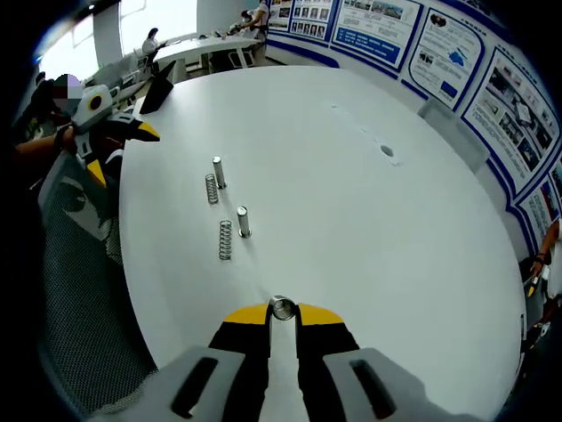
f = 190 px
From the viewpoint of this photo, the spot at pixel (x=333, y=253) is 9.9in away.
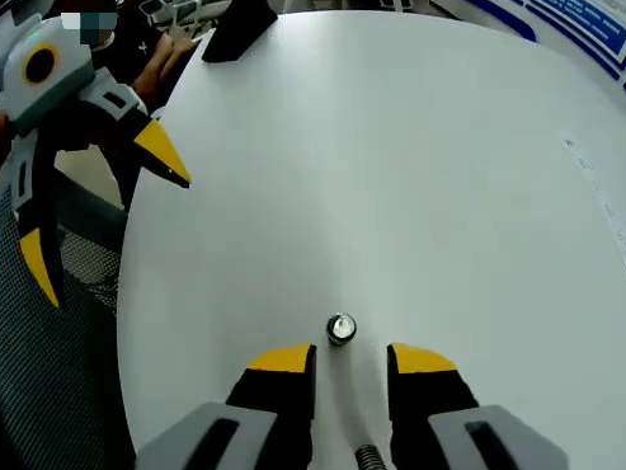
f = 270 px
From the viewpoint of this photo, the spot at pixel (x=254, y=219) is 8.6in away.
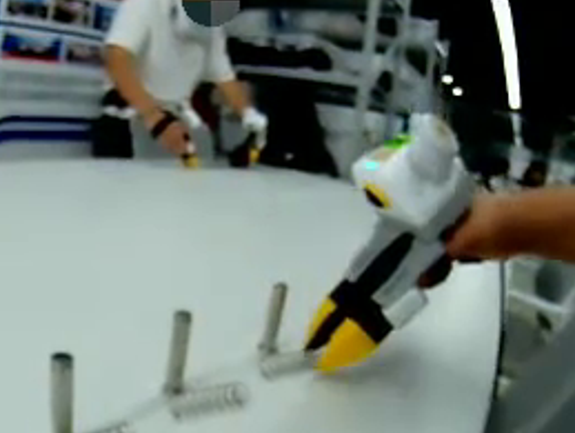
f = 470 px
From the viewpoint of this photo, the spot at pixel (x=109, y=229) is 25.0in away.
